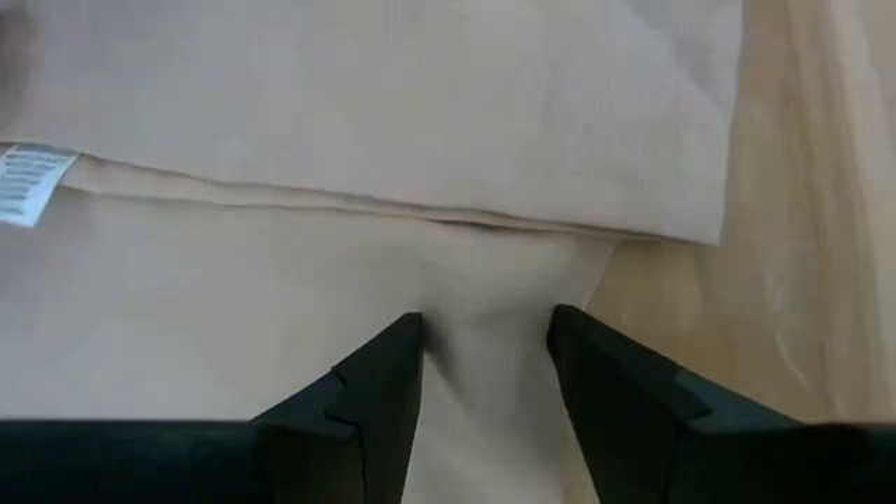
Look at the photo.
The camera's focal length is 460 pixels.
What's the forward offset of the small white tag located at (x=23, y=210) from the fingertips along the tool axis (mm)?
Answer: 26 mm
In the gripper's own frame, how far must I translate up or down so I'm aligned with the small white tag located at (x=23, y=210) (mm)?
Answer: 25 mm up
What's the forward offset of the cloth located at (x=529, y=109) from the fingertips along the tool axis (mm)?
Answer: 19 mm
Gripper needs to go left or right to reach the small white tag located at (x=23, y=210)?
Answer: left
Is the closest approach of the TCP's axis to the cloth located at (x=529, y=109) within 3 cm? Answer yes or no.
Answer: no
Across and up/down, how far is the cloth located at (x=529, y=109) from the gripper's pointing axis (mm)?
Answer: 9 mm right / 51 mm up
